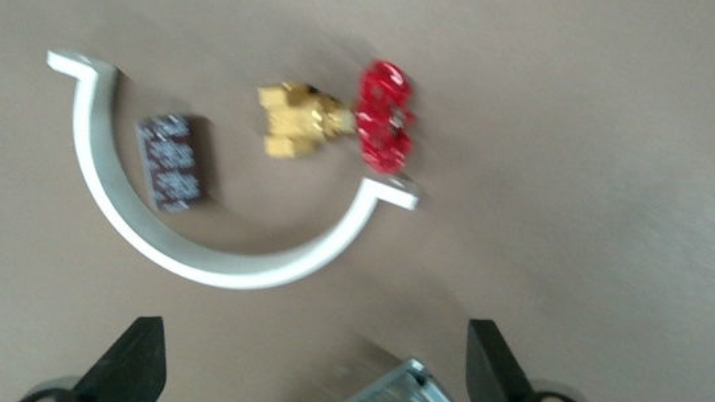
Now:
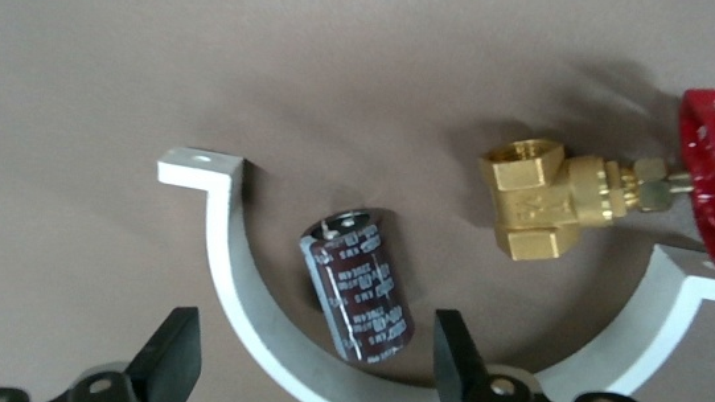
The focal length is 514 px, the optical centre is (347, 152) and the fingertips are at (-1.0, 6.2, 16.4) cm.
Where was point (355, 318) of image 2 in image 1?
[159, 176]
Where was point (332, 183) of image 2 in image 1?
[173, 93]
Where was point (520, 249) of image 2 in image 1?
[272, 149]
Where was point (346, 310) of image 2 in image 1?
[155, 170]
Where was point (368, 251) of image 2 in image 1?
[178, 136]
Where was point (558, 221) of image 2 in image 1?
[293, 132]
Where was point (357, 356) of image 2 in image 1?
[160, 205]
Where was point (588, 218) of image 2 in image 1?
[311, 133]
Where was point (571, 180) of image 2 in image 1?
[301, 105]
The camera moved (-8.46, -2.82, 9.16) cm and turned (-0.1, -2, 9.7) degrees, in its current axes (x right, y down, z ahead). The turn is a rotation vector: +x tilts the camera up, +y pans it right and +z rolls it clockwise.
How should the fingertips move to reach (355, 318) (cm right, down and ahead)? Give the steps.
In image 1: (159, 176)
Lens distortion: small
With the camera's turn undone = (159, 176) rotated by (0.1, 2, -9.7) degrees = (186, 204)
Disparity in x = 186 − 355 = -169 px
Pixels from centre = 186 − 347 = -161 px
Depth = (focal length × move right − pixels from centre × move ahead) ÷ disparity = (514 × (-8.46) − (-161) × 9.16) ÷ (-169) = (-4348.44 − (-1474.76)) ÷ (-169) = -2873.68 ÷ (-169) = 17.0 cm
Right of the camera = (x − centre x) × depth ÷ focal length = (355 − 347) × 17.0 ÷ 514 = 0.3 cm
Down from the camera = (y − centre y) × depth ÷ focal length = (318 − 152) × 17.0 ÷ 514 = 5.5 cm
Offset = (right, down, depth) − fingertips = (0.3, 5.5, 17.0) − (-1.0, 6.2, 16.4) = (1.3, -0.7, 0.6) cm
Between the fingers? maybe
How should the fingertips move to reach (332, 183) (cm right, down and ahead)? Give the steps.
In image 1: (173, 93)
Lens distortion: small
With the camera's turn undone = (173, 93) rotated by (0.1, 2, -9.7) degrees = (185, 121)
Disparity in x = 185 − 332 = -147 px
Pixels from centre = 185 − 347 = -162 px
Depth = (focal length × move right − pixels from centre × move ahead) ÷ disparity = (514 × (-8.46) − (-162) × 9.16) ÷ (-147) = (-4348.44 − (-1483.92)) ÷ (-147) = -2864.52 ÷ (-147) = 19.5 cm
Right of the camera = (x − centre x) × depth ÷ focal length = (332 − 347) × 19.5 ÷ 514 = -0.6 cm
Down from the camera = (y − centre y) × depth ÷ focal length = (183 − 152) × 19.5 ÷ 514 = 1.2 cm
Offset = (right, down, depth) − fingertips = (-0.6, 1.2, 19.5) − (-1.0, 6.2, 16.4) = (0.4, -5.0, 3.1) cm
Between the fingers? no
